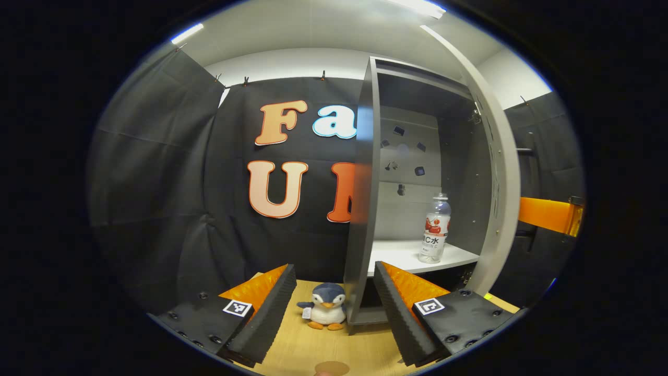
### is the camera less than 20 cm away from the point at (371, 119)
Yes or no?
no

### The toy penguin at pixel (326, 312) vs the point at (408, 230): is the first one farther from the camera? Yes or no?
no

### Is the distance from the camera to the point at (346, 100) smaller than the distance from the camera to the point at (417, 158)? Yes or no?
no

### What is the distance between the camera and the point at (304, 100) in cm? No need to be exact. Just the number.
83

### I'd like to know the distance between the toy penguin at pixel (326, 312) and the point at (417, 158). Report lengths in cm. No need to be exact. Just the number.
73

